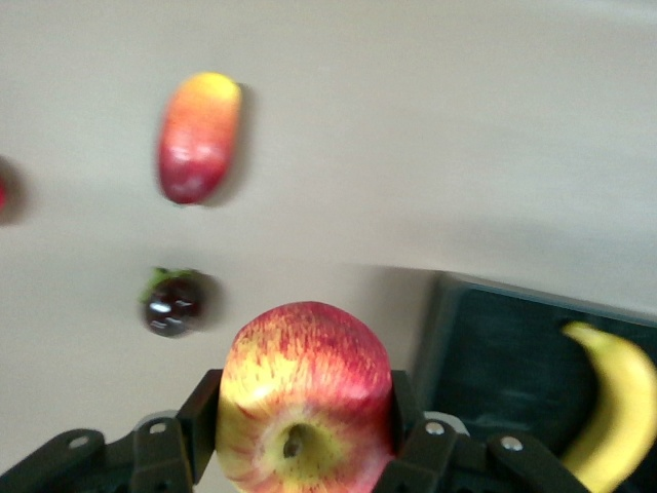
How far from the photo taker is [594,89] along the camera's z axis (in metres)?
0.367

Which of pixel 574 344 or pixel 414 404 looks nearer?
pixel 414 404

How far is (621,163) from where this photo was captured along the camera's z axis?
374 mm

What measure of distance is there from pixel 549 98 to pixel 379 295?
247mm

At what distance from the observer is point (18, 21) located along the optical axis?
0.382 m

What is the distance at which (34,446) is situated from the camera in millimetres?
449

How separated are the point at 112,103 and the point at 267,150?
0.161m

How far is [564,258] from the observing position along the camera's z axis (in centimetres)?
38.9

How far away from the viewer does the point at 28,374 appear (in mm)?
436

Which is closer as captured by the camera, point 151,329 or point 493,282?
point 151,329

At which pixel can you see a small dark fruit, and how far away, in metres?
(174,302), 0.364 metres

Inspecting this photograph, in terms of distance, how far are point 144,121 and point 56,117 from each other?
9.0cm

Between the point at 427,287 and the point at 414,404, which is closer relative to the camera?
the point at 414,404

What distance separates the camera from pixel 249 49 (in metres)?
0.377

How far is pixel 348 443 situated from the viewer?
13.0cm

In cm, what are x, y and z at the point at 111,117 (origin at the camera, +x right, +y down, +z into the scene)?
(-21.9, -13.2, 39.2)

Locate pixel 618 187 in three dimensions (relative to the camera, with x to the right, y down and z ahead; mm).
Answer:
(274, -61, 377)

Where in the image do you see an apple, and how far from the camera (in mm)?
(302, 395), 127 mm

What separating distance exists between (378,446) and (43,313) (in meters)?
0.438
